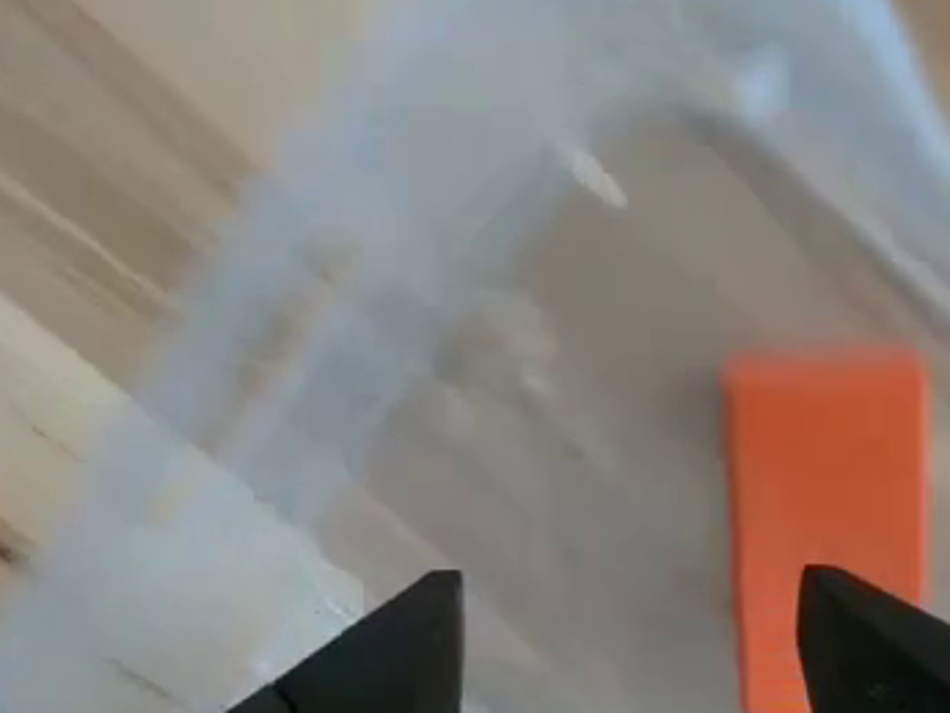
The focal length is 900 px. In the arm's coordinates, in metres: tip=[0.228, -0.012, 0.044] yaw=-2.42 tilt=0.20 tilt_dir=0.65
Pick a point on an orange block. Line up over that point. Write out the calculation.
Orange block: at (824, 527)
Going straight down, the gripper lands at: (678, 451)
Offset right in the image ≈ 0.026 m
Offset up in the image ≈ -0.011 m
Image right, in the arm's axes = (cos(yaw), sin(yaw)) = (cos(-2.42), sin(-2.42)) = (-0.751, -0.661)
Image up, in the arm's axes = (-sin(yaw), cos(yaw)) = (0.661, -0.751)
Move = offset right × image right + offset up × image up = 0.026 × (-0.751, -0.661) + (-0.011) × (0.661, -0.751) = (-0.027, -0.009) m
New position = tip + move = (0.228, -0.012) + (-0.027, -0.009) = (0.201, -0.021) m
Length of the move = √((-0.027)² + (-0.009)²) = 0.028 m
Lined up before the move (within 0.02 m)? 0.028 ≥ 0.02, so no
